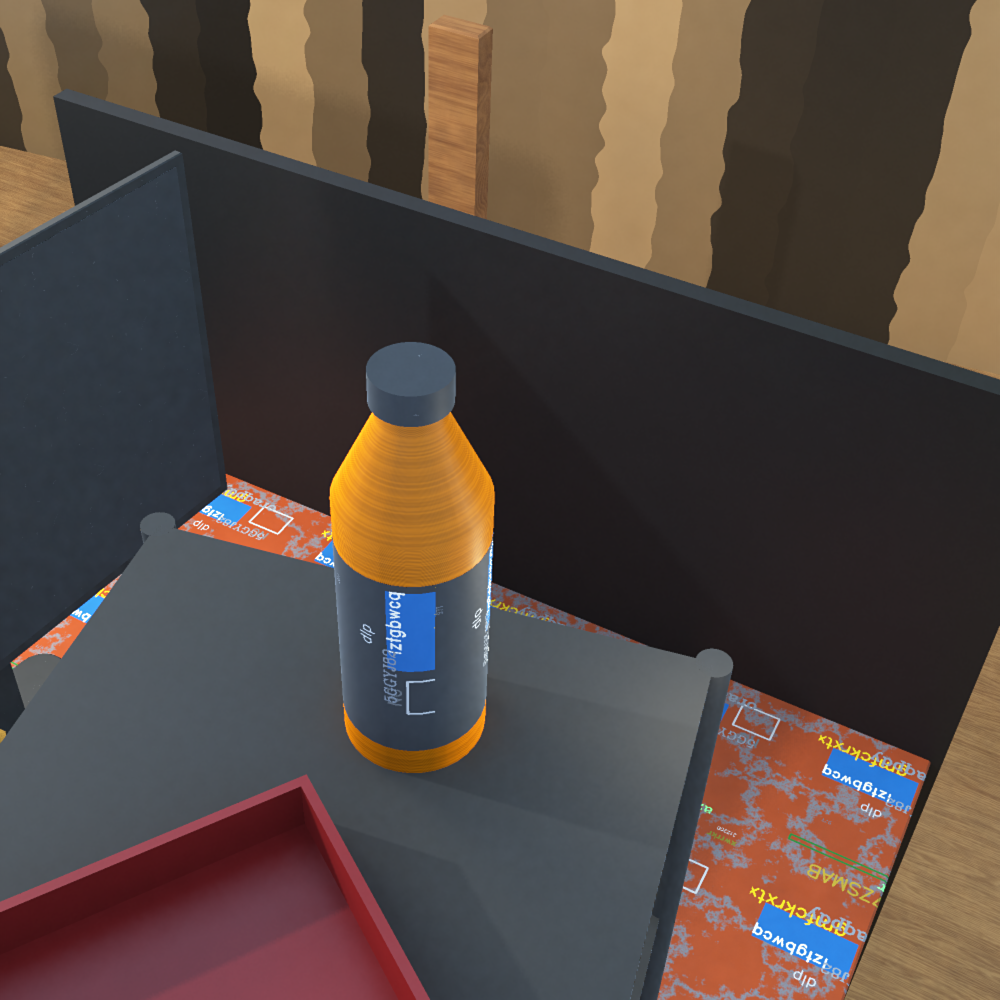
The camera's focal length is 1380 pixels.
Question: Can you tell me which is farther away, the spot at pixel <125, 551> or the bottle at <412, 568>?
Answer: the spot at pixel <125, 551>

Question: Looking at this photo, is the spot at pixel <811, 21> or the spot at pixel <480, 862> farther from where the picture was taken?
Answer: the spot at pixel <811, 21>

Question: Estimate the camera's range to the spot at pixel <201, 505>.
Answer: 138 cm

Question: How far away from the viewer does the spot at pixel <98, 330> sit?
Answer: 115 cm

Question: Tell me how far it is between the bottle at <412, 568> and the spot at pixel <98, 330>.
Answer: 75 cm

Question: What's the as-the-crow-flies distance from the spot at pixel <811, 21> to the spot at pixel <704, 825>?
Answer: 210 cm

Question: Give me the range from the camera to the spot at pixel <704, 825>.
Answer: 128 cm

